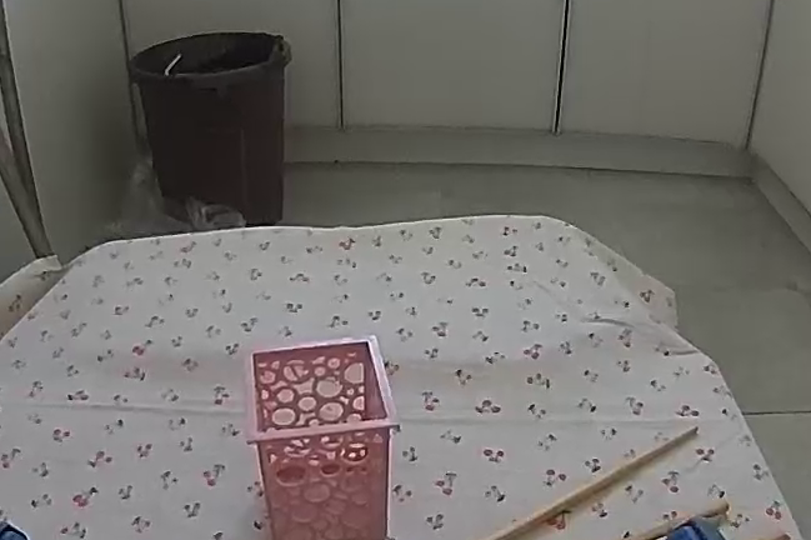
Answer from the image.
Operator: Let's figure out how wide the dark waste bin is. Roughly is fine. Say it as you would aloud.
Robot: Twenty-two centimetres.
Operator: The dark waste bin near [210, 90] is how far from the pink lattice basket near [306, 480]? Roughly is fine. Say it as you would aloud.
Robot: Eighty-three centimetres.
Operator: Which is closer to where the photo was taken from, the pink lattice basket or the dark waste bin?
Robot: The pink lattice basket.
